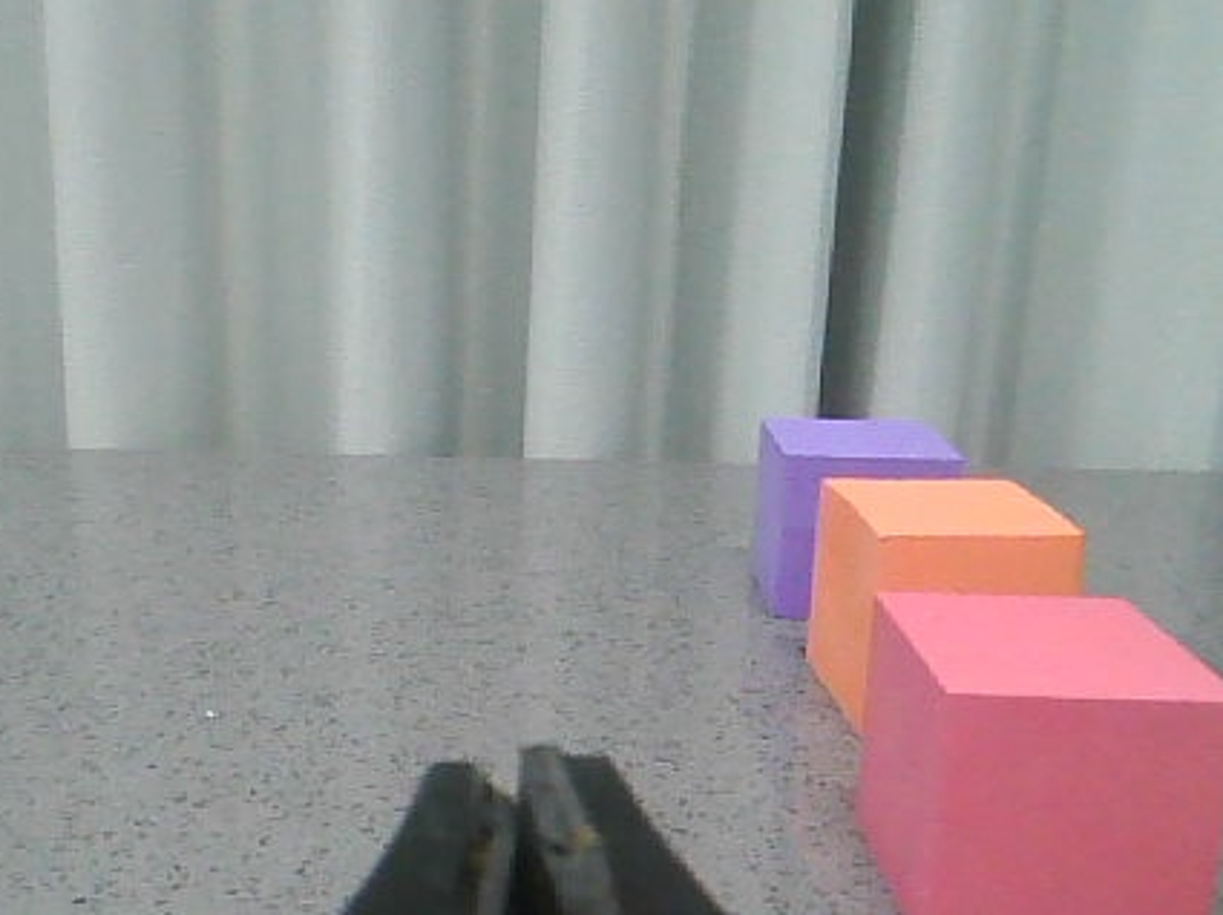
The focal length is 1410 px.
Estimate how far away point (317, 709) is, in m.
0.416
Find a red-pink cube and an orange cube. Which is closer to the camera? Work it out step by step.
Red-pink cube: pixel (1048, 761), depth ≈ 29.0 cm
Orange cube: pixel (890, 536), depth ≈ 38.9 cm
Comparison: 29.0 < 38.9
Closer: red-pink cube
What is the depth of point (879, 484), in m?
0.434
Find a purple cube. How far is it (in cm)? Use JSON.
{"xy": [801, 450], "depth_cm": 48.6}
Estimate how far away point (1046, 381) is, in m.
0.737
